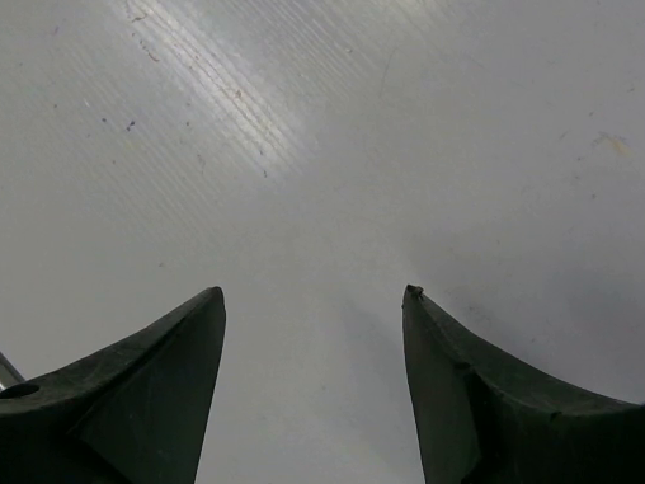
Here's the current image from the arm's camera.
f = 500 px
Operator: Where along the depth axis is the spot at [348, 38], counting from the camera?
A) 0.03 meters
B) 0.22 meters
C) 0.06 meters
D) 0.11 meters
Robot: B)
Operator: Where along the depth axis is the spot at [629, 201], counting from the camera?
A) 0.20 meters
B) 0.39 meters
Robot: A)
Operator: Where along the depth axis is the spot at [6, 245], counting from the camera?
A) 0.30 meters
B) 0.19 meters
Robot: A)
